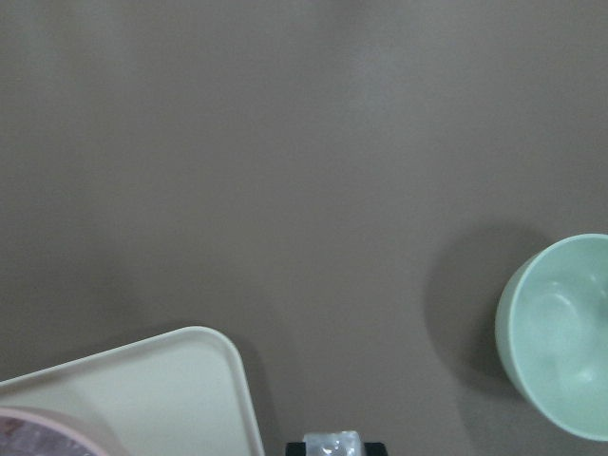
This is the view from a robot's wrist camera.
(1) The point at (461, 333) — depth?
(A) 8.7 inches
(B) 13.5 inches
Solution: (B) 13.5 inches
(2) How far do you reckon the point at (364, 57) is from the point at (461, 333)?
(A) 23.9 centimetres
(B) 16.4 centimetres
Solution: (A) 23.9 centimetres
